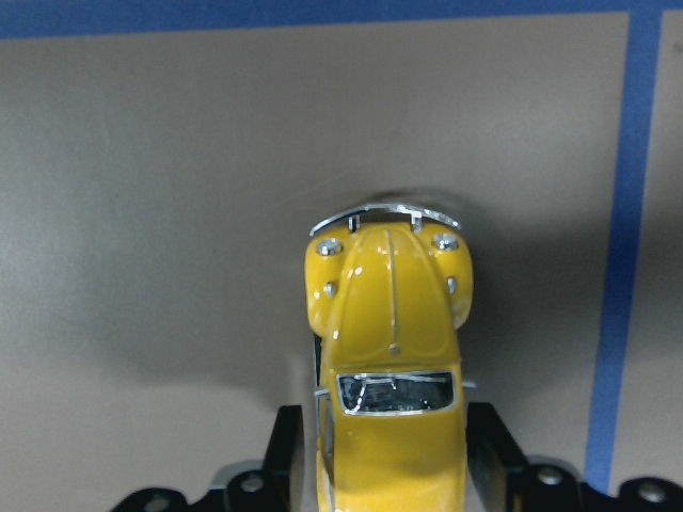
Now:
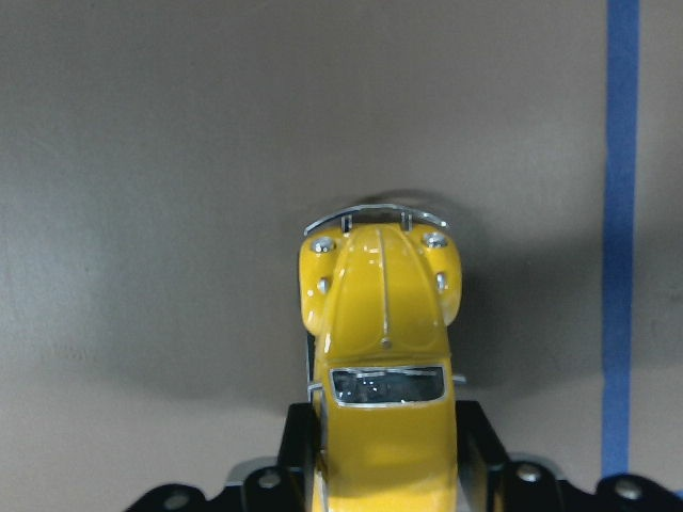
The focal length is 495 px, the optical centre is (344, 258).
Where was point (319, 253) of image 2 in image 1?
moved
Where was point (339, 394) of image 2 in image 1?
moved
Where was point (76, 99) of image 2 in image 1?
[107, 266]
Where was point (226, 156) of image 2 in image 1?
[252, 320]
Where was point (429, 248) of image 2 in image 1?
moved
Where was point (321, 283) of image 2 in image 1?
moved
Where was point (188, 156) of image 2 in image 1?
[215, 319]
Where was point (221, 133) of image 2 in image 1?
[247, 300]
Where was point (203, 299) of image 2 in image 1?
[224, 443]
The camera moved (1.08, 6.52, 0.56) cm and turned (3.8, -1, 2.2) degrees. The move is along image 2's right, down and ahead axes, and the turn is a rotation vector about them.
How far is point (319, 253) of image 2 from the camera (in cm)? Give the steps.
Match in image 1: it moved, so can't triangulate
Depth by eye: about 14.5 cm
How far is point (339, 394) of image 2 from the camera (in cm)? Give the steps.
Match in image 1: it moved, so can't triangulate
Depth by eye: about 12.8 cm
